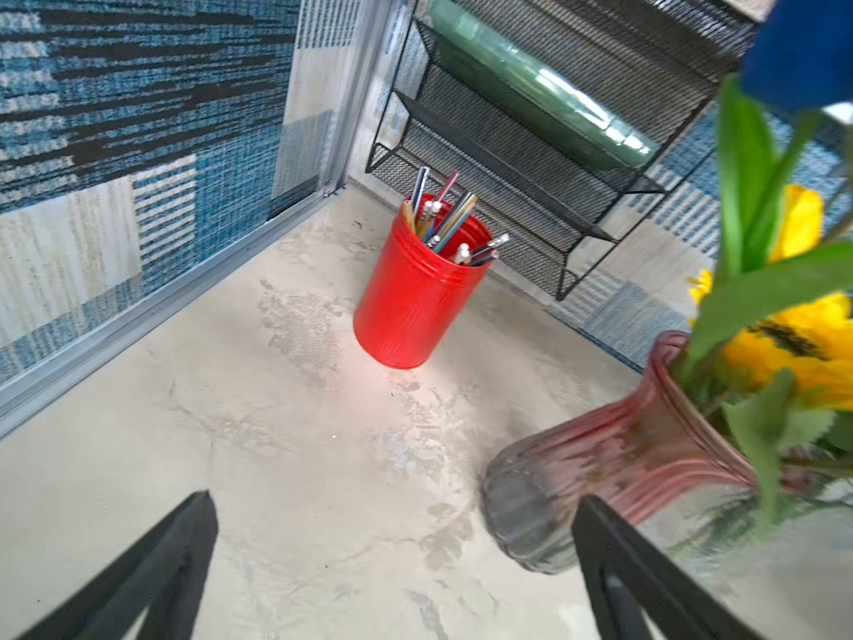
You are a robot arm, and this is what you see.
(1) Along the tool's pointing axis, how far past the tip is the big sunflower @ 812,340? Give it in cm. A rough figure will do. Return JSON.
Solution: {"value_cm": 9}
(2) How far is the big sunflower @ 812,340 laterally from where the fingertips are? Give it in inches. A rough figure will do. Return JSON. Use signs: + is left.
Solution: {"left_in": -8}
